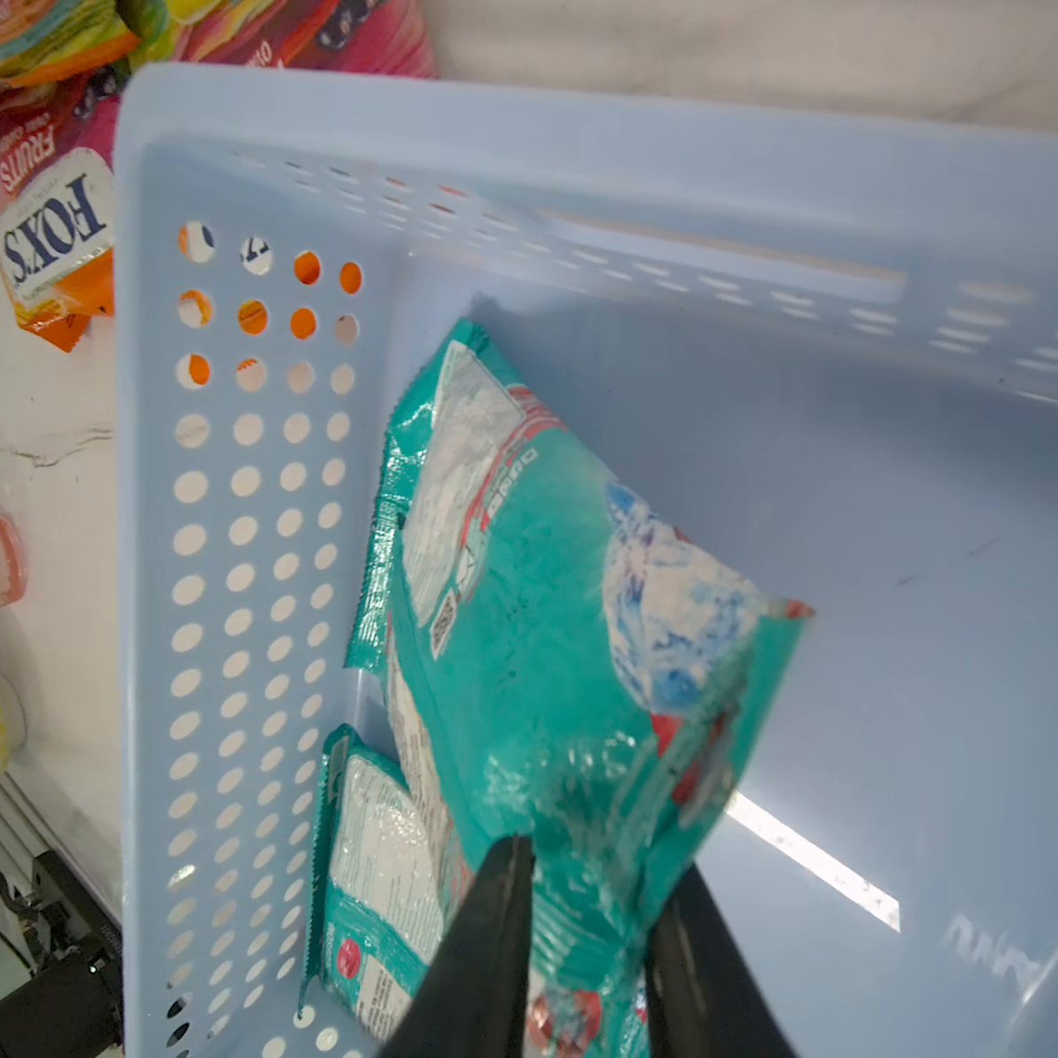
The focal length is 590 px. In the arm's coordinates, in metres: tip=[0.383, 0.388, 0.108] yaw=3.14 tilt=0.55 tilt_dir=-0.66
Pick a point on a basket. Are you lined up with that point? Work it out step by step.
Basket: at (1040, 394)
Where the gripper would land: (717, 680)
Gap right in the image ≈ 0.068 m
Gap up in the image ≈ 0.073 m
Image right, in the arm's axes = (cos(yaw), sin(yaw)) = (cos(3.14), sin(3.14)) = (-1.000, 0.002)
Image up, in the arm's axes = (-sin(yaw), cos(yaw)) = (-0.002, -1.000)
Move = gap right × image right + gap up × image up = 0.068 × (-1.000, 0.002) + 0.073 × (-0.002, -1.000) = (-0.068, -0.073) m
New position = tip + move = (0.383, 0.388) + (-0.068, -0.073) = (0.315, 0.315) m
Length of the move = √((-0.068)² + (-0.073)²) = 0.100 m
Lined up (within 0.02 m)? 0.100 ≥ 0.02, so no
